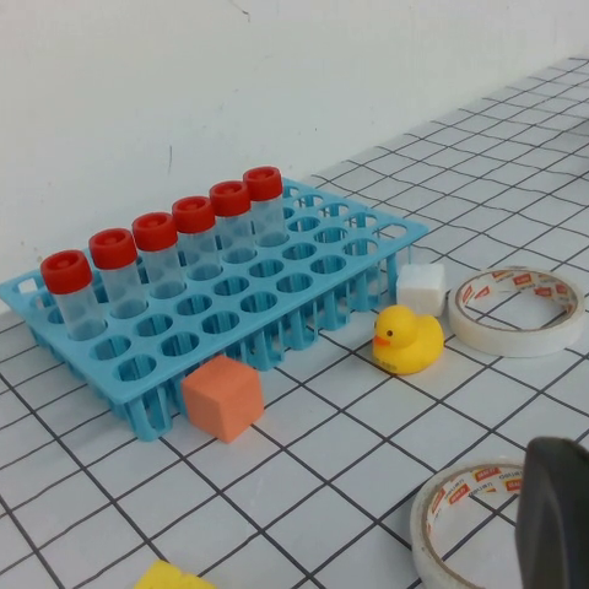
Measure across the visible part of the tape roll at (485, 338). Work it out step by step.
True size ≈ 8.8 cm
Endpoints: (448, 311), (584, 311)
Size in the image = 584 − 448 = 136 px
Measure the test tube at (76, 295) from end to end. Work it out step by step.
True size ≈ 5.7 cm
Endpoints: (59, 253), (92, 336)
Size in the image = √((92 − 59)² + (336 − 253)²) = 89 px
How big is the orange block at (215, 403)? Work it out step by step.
True size ≈ 5.2 cm
Endpoints: (193, 424), (254, 369)
Size in the image = √((254 − 193)² + (424 − 369)²) = 82 px
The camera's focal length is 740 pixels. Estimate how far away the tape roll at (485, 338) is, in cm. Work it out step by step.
Depth = focal length × true size ÷ size in the image = 740 × 8.8 ÷ 136 = 47.9 cm
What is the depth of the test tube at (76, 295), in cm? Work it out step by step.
Depth = focal length × true size ÷ size in the image = 740 × 5.7 ÷ 89 = 47.4 cm
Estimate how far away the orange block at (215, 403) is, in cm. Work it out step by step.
Depth = focal length × true size ÷ size in the image = 740 × 5.2 ÷ 82 = 46.9 cm
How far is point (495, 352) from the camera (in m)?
0.498
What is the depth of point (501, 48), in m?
0.964
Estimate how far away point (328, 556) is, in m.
0.373
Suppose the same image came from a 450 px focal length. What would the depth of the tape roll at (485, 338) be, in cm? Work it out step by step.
Depth = focal length × true size ÷ size in the image = 450 × 8.8 ÷ 136 = 29.1 cm
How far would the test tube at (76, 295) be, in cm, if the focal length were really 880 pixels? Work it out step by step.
Depth = focal length × true size ÷ size in the image = 880 × 5.7 ÷ 89 = 56.4 cm
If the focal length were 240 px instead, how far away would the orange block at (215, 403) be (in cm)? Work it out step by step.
Depth = focal length × true size ÷ size in the image = 240 × 5.2 ÷ 82 = 15.2 cm
